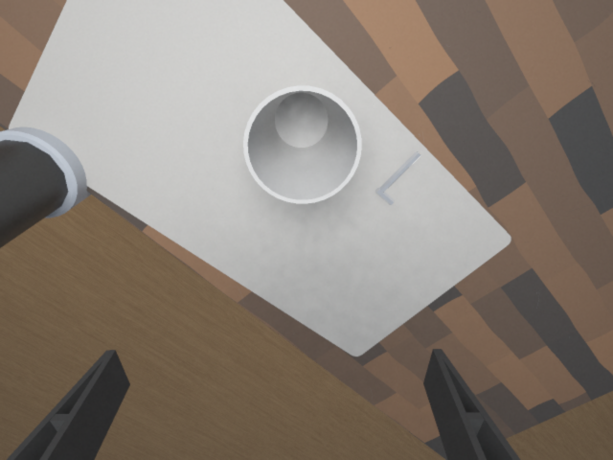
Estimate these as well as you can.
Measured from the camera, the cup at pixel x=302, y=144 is 33.5 cm away.
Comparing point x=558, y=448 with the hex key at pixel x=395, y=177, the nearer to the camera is the hex key at pixel x=395, y=177.
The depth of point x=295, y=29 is 29.1 cm.
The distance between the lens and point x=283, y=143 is 32.7 cm.
